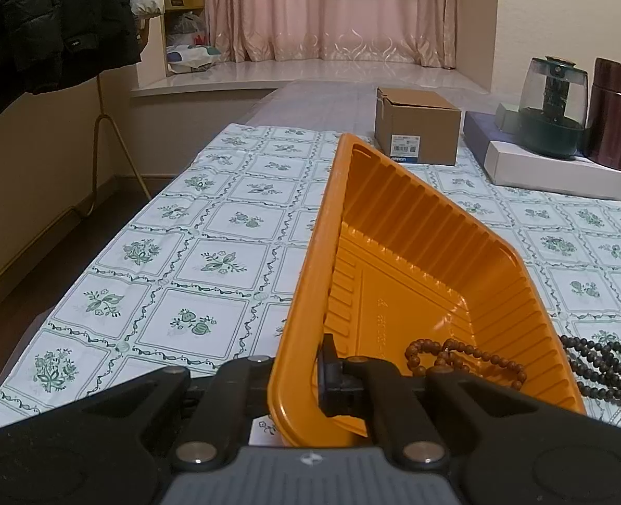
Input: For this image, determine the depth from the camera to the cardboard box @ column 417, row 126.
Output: The cardboard box @ column 417, row 126 sits about 61.1 centimeters away.
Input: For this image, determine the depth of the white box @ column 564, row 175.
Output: The white box @ column 564, row 175 sits about 55.0 centimeters away.
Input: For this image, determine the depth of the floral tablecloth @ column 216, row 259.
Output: The floral tablecloth @ column 216, row 259 sits about 40.4 centimeters away.
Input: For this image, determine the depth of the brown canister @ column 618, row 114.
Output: The brown canister @ column 618, row 114 sits about 49.8 centimeters away.
